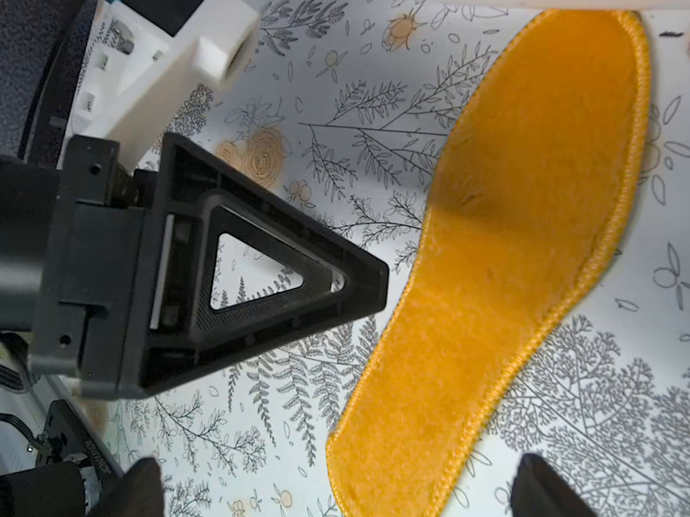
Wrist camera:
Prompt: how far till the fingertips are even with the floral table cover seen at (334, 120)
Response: 8.1 inches

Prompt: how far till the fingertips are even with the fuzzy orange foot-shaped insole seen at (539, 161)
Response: 4.7 inches

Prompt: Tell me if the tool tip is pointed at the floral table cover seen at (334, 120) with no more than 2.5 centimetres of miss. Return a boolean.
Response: true

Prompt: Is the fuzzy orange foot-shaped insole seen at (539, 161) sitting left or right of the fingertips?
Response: right

